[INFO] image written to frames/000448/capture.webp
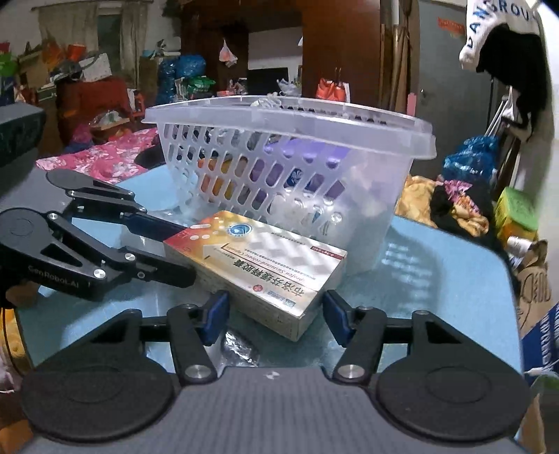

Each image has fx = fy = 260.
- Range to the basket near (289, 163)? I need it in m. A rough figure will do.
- 0.2 m
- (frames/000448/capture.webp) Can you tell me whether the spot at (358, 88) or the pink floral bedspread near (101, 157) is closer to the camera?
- The pink floral bedspread near (101, 157)
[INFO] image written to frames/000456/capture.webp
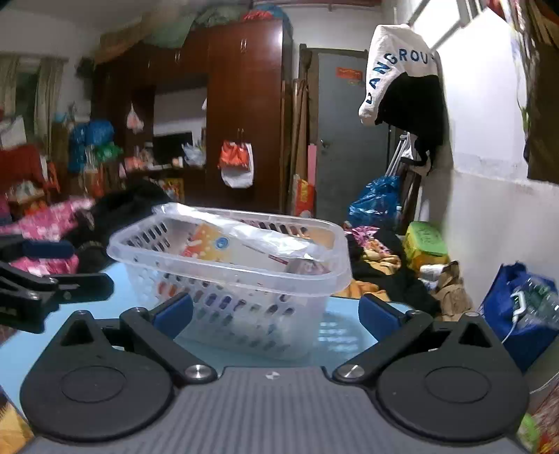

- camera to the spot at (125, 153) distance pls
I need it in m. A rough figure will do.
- 2.7 m
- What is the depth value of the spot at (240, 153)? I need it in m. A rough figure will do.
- 2.4 m
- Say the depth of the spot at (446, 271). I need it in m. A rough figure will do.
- 0.9 m
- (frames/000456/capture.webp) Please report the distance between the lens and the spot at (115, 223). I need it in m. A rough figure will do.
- 1.1 m
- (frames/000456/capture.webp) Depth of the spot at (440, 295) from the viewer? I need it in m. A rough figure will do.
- 0.9 m
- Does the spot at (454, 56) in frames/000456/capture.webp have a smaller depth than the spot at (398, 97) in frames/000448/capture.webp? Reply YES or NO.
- YES
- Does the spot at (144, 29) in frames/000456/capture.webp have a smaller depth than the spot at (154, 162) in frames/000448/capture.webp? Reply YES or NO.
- NO
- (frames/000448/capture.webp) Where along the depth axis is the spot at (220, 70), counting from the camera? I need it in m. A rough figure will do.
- 2.7 m
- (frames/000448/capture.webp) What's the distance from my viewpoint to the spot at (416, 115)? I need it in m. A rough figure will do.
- 2.0 m
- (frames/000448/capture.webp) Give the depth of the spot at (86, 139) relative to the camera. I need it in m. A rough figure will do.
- 2.0 m
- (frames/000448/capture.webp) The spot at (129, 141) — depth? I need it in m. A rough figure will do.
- 1.7 m
